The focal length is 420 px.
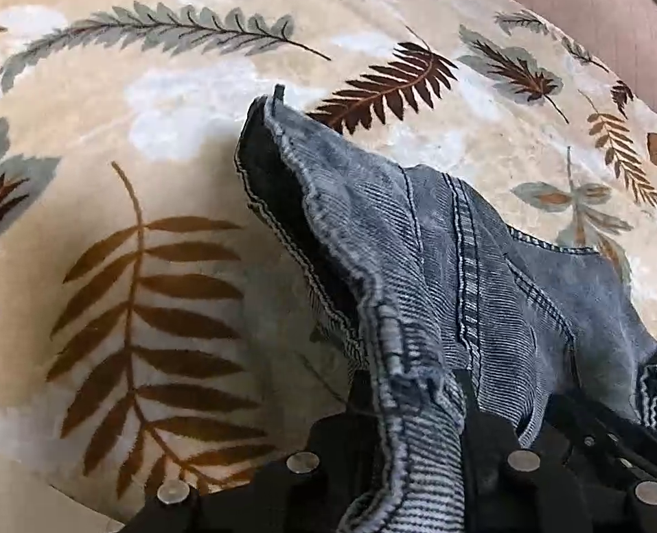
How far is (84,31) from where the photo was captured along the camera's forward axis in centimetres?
23.6

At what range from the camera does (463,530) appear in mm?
66

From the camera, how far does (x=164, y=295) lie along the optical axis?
19.2 centimetres

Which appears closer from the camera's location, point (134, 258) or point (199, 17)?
point (134, 258)

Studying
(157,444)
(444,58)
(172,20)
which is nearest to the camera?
(157,444)

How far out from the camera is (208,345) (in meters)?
0.190

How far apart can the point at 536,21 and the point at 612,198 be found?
31.5cm

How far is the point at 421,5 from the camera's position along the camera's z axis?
392 mm

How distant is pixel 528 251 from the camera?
0.272 metres

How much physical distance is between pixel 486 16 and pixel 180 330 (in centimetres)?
51.0

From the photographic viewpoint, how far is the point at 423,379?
3.34 inches

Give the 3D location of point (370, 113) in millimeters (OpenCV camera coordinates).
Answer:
(27, -110, 289)

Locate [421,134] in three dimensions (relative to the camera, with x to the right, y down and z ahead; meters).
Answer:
(0.067, -0.100, 0.301)

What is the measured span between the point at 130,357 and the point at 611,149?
0.527 meters

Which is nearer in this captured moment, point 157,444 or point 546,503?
point 546,503

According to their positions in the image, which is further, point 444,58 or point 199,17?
point 444,58

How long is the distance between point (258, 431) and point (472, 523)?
13.5 cm

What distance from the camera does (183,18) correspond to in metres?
0.268

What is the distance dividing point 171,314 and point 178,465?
2.76 inches

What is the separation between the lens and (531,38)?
46.4 centimetres

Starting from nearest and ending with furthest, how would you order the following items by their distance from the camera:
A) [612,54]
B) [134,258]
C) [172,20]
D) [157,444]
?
[157,444], [134,258], [172,20], [612,54]

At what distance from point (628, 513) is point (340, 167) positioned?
0.433 feet

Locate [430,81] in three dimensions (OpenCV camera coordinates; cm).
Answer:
(8.2, -16.0, 33.1)
